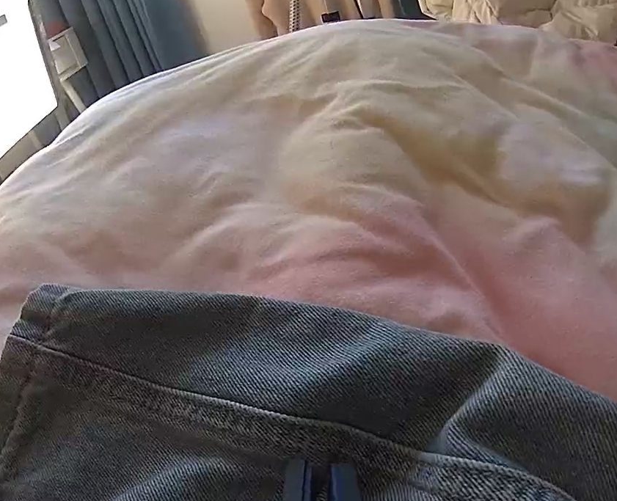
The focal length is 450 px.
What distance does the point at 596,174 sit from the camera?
195 millimetres

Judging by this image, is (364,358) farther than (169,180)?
No

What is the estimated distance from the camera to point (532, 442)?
9.9cm

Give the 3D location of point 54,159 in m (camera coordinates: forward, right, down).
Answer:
(0.305, -0.192, -0.080)

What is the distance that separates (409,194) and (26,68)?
1037 millimetres

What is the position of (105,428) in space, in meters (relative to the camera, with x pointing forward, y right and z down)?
(0.127, -0.067, 0.054)

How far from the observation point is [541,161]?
0.203 meters

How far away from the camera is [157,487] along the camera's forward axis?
0.110 meters

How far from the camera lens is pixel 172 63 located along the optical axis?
4.427ft

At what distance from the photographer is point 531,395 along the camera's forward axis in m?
0.104

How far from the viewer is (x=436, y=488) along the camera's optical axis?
0.310 ft

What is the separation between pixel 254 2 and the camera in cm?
117.2

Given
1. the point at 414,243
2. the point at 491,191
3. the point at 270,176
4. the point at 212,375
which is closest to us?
the point at 212,375

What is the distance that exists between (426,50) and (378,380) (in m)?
0.261

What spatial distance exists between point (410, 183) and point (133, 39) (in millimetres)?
1420

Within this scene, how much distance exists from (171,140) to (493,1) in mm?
745

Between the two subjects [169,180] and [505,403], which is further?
[169,180]

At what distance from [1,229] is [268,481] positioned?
0.801 ft

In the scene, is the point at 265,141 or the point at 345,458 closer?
the point at 345,458

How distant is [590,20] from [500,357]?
2.887 feet

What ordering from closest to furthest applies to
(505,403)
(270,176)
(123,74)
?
(505,403) → (270,176) → (123,74)

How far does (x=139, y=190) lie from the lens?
244 mm

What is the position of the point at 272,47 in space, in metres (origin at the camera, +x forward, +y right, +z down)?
(0.347, -0.029, -0.171)
